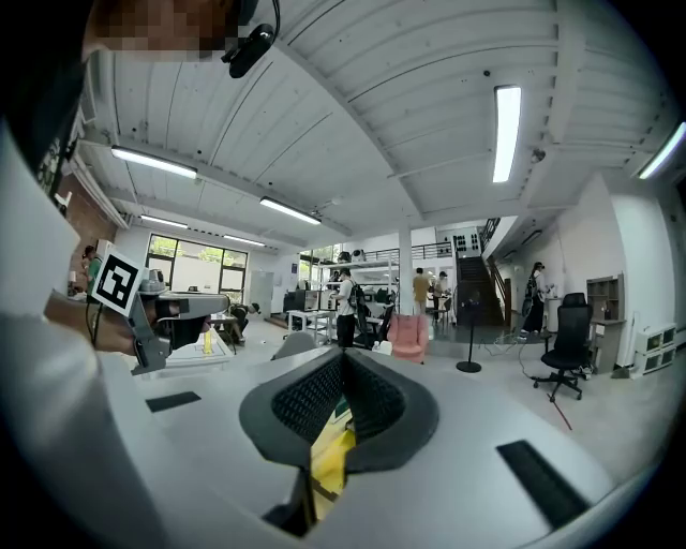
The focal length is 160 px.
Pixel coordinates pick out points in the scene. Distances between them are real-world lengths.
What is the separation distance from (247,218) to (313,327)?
3197mm

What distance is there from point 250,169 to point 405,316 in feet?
11.47

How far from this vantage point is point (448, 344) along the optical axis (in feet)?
8.54

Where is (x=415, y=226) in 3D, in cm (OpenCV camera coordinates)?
(154.1, -93.1, 332.2)

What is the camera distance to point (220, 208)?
3.08 meters

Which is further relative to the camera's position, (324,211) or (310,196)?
(324,211)

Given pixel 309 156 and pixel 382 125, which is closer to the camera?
pixel 382 125

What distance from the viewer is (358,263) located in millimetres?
3508

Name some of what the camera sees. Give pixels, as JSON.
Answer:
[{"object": "yellow box", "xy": [331, 460]}]

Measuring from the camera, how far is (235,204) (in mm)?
2963

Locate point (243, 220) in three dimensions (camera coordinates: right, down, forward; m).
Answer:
(-2.616, -1.282, 3.761)

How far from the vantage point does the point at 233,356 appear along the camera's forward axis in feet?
2.82

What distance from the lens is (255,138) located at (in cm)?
148.3

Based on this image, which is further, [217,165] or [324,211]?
[324,211]

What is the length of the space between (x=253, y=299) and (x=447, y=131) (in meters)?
6.88

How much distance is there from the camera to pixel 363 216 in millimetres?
3511

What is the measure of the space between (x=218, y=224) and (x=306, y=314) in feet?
10.66

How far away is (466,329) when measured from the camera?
3.32 m
